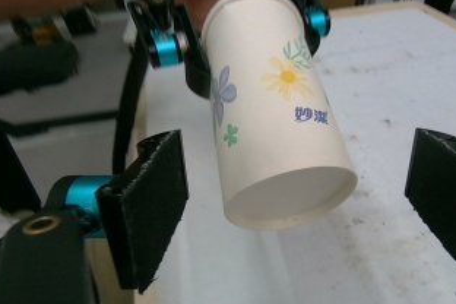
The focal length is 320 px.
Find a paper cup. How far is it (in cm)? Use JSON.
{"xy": [288, 176], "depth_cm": 10.8}
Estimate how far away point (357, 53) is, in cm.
47.4
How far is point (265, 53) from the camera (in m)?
0.12
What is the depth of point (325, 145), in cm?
11.3
